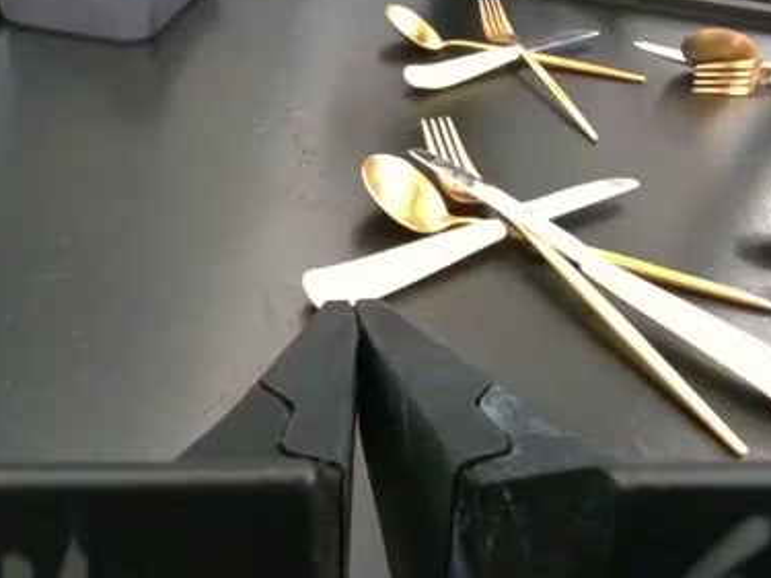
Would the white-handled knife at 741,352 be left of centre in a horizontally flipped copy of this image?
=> Yes.
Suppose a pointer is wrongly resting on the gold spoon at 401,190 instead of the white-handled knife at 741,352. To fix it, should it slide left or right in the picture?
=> Right.
